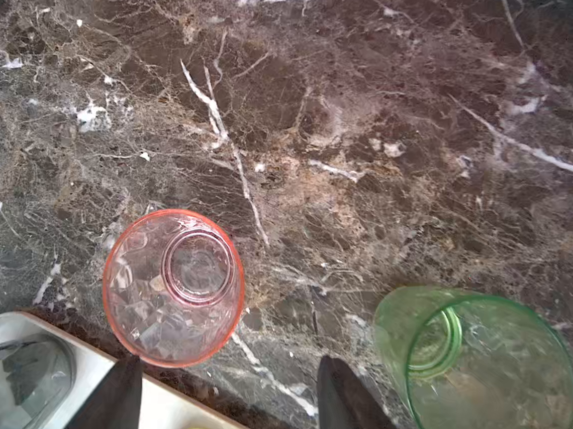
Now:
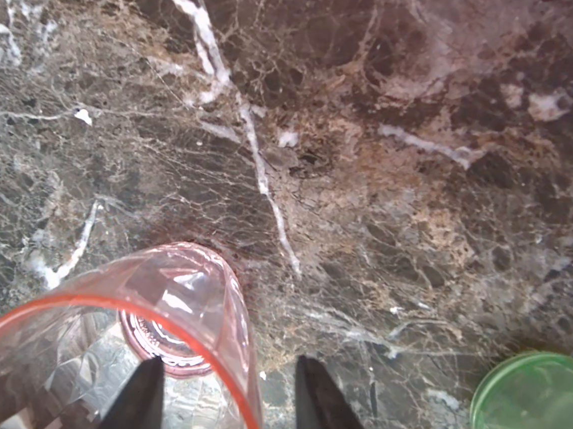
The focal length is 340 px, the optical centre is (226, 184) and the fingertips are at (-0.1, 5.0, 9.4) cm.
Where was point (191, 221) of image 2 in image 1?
[205, 214]
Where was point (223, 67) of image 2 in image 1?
[224, 130]
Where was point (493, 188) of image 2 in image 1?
[371, 193]
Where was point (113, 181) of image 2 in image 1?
[160, 192]
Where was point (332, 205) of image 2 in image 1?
[285, 204]
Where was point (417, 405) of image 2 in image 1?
[341, 325]
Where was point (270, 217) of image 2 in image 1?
[250, 211]
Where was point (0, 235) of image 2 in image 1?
[88, 226]
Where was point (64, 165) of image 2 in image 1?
[131, 183]
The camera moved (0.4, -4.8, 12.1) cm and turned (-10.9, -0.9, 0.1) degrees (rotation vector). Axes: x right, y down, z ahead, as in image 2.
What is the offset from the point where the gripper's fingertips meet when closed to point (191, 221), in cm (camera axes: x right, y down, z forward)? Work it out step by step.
Same point in image 1: (205, 214)
Lens distortion: small
With the camera's turn undone = (205, 214) rotated by (10.9, 0.9, -0.1) degrees = (210, 149)
Parallax in y = 149 - 221 = -72 px
Pixels from centre = 149 - 184 = -35 px
Depth = (focal length * move down - pixels from centre * move ahead) / parallax = (340 * (-4.8) - (-35) * 12.1) / (-72) = (-1632 - (-423.5)) / (-72) = -1208.5 / (-72) = 16.8 cm
Right of the camera = (x - centre x) * depth / focal length = (191 - 226) * 16.8 / 340 = -1.7 cm
Down from the camera = (y - centre y) * depth / focal length = (221 - 184) * 16.8 / 340 = 1.8 cm
From the fingertips = (right, down, depth) - fingertips = (-1.7, 1.8, 16.8) - (-0.1, 5.0, 9.4) = (-1.6, -3.2, 7.4) cm
If I closed now, would that point be between the fingertips? no
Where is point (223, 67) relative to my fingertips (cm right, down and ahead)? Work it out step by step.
Same point in image 1: (224, 130)
Lens distortion: small
With the camera's turn undone = (224, 130) rotated by (10.9, 0.9, -0.1) degrees = (229, 61)
Parallax in x = 229 - 223 = 6 px, too small to triangulate
Depth ~ 15.9 cm
Right of the camera ~ -0.2 cm
Down from the camera ~ -5.1 cm
From the fingertips = (right, down, depth) - fingertips = (-0.2, -5.1, 15.9) - (-0.1, 5.0, 9.4) = (-0.1, -10.1, 6.5) cm
If I closed now, would that point be between the fingertips? no
